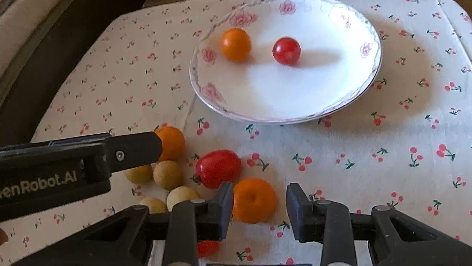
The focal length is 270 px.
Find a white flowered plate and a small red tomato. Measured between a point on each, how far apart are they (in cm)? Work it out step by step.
White flowered plate: at (292, 98), depth ≈ 24.9 cm
Small red tomato: at (286, 51), depth ≈ 25.9 cm
Difference across the image ≈ 4.8 cm
Depth difference = 25.9 - 24.9 = 1.0 cm
Total distance = √(difference across the image² + depth difference²) = √(4.8² + 1.0²) = 4.9 cm
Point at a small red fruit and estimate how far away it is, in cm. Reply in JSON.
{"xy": [206, 248], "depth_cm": 18.2}
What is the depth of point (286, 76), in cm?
26.6
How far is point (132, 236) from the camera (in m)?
0.07
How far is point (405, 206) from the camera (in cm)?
17.9
